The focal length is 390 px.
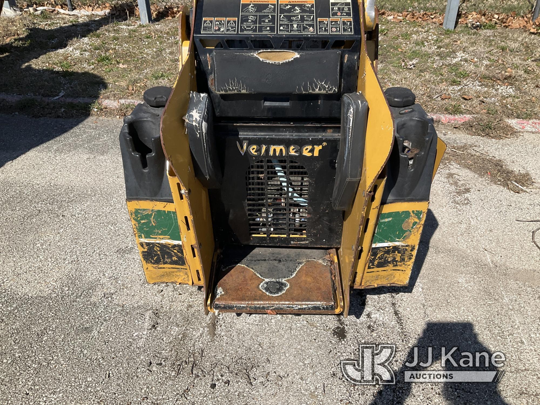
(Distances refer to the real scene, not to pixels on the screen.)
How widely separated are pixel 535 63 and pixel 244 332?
7.23 m

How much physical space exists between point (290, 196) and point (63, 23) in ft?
29.7

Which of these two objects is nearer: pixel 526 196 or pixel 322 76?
pixel 322 76

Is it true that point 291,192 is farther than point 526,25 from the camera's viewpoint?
No

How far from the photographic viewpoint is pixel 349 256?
2.67 m

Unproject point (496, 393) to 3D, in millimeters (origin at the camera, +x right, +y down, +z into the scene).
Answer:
(1451, 1224, 2471)

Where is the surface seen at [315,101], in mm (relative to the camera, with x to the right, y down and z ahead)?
(297, -661, 2525)

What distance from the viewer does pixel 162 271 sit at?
2844 millimetres

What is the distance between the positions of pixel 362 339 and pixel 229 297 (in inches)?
39.6

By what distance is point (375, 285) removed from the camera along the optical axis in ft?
9.27

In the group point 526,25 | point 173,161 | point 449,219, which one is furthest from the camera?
point 526,25

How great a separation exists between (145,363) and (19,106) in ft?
17.4

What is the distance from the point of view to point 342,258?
2.96 meters

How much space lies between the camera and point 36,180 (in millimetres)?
4566

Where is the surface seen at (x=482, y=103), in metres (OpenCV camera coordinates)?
(3.24, -1.51, 5.86)

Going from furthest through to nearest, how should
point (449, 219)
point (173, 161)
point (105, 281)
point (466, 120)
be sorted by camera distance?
point (466, 120)
point (449, 219)
point (105, 281)
point (173, 161)

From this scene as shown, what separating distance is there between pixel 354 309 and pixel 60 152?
4.27 metres

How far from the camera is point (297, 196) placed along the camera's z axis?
9.18ft

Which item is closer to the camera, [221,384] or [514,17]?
[221,384]

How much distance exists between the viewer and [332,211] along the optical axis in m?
2.86

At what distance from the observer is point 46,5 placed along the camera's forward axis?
32.2 feet

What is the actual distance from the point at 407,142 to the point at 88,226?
123 inches

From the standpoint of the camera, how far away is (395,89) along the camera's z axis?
8.34 ft
